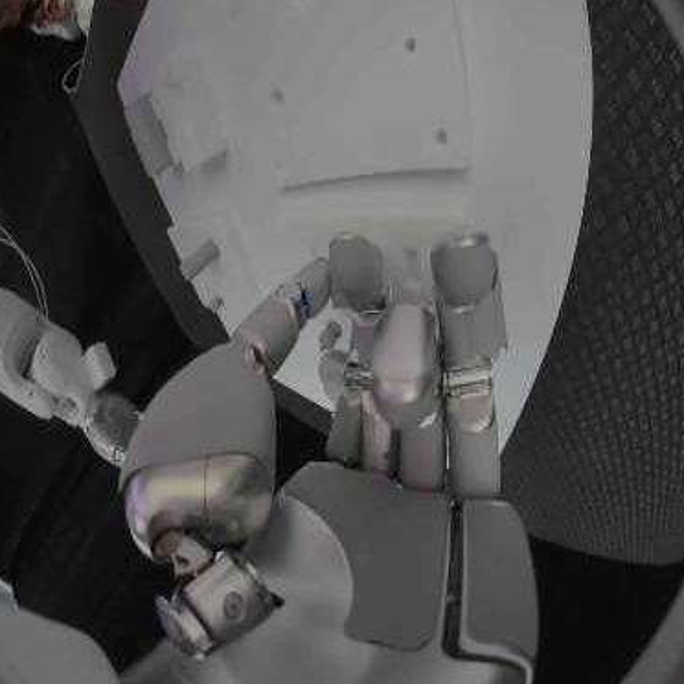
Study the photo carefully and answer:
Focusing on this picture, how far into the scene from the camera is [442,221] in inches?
3.74

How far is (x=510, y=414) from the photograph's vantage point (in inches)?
5.60

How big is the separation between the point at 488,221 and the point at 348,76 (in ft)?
0.240

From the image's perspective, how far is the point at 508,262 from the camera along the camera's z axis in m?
0.094

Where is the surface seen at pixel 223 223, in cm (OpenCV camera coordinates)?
(-9.2, -7.4, 17.2)

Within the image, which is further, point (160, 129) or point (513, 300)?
point (160, 129)

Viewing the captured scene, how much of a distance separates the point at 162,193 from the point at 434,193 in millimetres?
283

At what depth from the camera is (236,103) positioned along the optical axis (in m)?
0.108

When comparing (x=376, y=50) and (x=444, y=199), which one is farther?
(x=444, y=199)

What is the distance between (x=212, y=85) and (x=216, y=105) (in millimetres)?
11

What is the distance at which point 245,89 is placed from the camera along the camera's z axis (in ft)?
0.327

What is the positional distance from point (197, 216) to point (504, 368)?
0.865ft

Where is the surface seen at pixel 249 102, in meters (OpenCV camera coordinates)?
(-0.048, -0.103, 0.104)

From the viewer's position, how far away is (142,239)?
1.250 ft

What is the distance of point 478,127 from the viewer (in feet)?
0.231

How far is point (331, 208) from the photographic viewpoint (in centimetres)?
12.4

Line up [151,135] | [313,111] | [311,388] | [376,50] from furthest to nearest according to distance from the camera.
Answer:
[311,388] → [151,135] → [313,111] → [376,50]

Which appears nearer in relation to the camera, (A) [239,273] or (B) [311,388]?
(A) [239,273]

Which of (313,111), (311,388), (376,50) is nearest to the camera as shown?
(376,50)

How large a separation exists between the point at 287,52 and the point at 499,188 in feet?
0.329

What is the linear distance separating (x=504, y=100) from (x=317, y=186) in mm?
94

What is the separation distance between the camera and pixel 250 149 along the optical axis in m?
0.124

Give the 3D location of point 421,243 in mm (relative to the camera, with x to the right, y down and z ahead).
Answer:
(36, -35, 106)
